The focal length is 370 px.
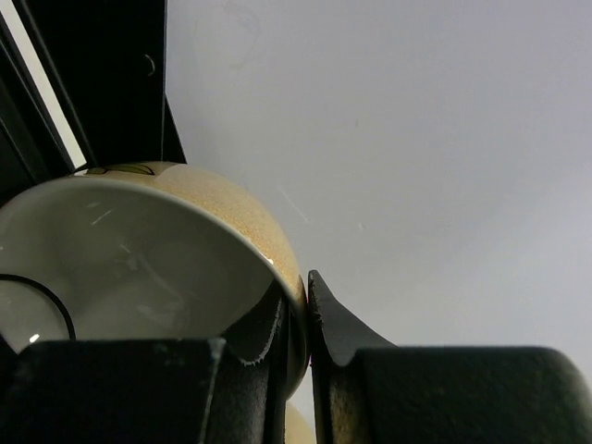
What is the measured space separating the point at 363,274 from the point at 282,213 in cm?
12.8

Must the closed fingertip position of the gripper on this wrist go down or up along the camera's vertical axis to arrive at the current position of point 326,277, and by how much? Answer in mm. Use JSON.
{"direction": "down", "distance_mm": 46}

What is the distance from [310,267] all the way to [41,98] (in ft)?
1.16

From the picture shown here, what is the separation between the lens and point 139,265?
0.16 meters

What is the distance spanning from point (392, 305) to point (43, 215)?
0.42m

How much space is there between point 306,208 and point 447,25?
0.739 feet

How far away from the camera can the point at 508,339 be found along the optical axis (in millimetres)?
471

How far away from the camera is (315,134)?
38.1 centimetres

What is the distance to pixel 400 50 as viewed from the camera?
33.0cm

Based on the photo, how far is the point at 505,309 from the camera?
0.45 meters

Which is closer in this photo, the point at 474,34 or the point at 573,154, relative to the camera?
the point at 474,34

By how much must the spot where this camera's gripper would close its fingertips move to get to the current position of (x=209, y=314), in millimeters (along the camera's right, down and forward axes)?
(-42, 22, 18)

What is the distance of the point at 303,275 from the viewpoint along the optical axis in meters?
0.47

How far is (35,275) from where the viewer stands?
0.13 metres

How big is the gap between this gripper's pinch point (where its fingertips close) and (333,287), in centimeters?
33.2

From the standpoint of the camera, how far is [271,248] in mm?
121

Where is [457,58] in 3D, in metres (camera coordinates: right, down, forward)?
(0.140, -0.153, 0.327)

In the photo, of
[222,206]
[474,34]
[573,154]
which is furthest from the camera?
[573,154]

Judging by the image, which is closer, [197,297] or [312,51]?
[197,297]

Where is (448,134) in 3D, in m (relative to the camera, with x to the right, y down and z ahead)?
(0.144, -0.093, 0.361)

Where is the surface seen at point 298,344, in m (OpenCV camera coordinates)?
(-0.002, 0.041, 0.126)

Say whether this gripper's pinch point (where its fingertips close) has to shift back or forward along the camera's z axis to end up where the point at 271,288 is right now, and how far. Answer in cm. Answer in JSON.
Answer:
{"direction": "back", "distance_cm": 2.5}

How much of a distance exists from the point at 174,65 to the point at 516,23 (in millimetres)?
316

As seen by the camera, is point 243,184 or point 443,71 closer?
point 443,71

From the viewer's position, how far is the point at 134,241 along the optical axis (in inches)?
5.99

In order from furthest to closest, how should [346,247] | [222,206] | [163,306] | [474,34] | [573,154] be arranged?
[346,247] > [573,154] > [474,34] > [163,306] > [222,206]
